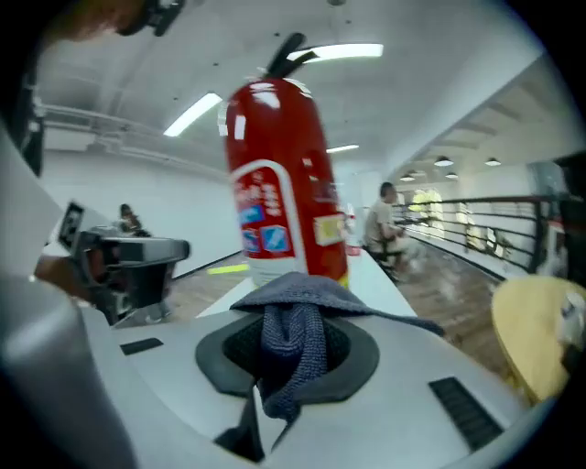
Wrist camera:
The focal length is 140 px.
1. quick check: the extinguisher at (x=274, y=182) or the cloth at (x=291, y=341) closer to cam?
The cloth
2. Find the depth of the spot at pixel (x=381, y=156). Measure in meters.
4.167 m
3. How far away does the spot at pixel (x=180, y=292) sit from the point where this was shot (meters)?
2.098 m
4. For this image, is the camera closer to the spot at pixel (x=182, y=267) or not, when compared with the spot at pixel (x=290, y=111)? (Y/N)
N
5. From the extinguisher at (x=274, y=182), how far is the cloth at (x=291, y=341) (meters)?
0.112 m
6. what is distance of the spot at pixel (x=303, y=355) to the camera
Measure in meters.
0.064 m
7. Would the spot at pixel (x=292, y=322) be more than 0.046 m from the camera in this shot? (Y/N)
Y
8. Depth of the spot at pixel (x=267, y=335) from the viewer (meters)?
0.076 m
